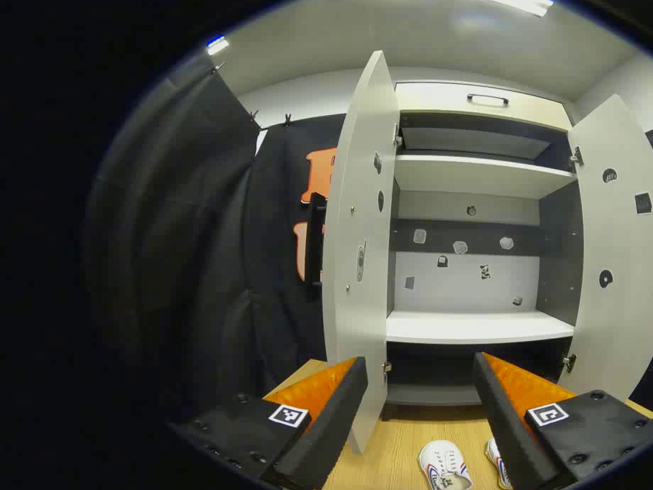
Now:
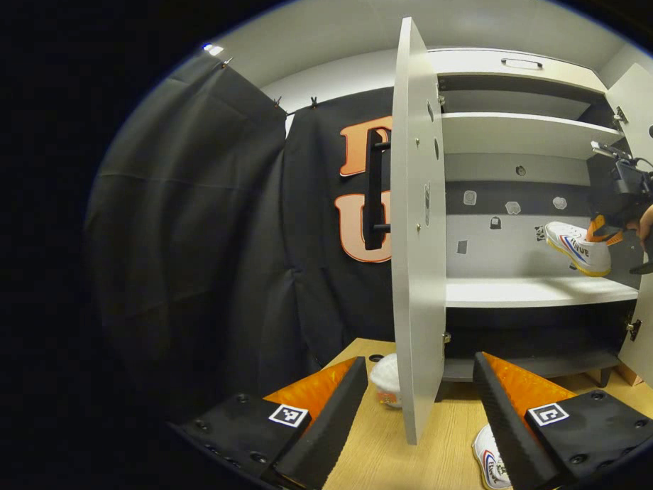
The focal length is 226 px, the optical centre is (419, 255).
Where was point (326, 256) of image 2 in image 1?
[283, 279]
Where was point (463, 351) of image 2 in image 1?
[407, 378]
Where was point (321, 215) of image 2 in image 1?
[281, 238]
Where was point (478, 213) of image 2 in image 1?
[426, 251]
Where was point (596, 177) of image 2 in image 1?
[546, 217]
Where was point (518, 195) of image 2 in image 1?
[466, 235]
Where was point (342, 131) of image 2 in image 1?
[308, 155]
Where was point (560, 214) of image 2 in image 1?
[506, 254]
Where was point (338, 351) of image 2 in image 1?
[294, 369]
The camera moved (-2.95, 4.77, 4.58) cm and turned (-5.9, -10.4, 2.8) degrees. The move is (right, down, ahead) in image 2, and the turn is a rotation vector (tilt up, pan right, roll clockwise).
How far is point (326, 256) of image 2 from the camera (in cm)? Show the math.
Match in image 1: (283, 279)
Lens distortion: too large to triangulate
Estimated depth ≈ 89.0 cm
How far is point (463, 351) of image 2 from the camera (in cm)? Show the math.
Match in image 1: (407, 378)
Lens distortion: too large to triangulate
Estimated depth ≈ 51.0 cm
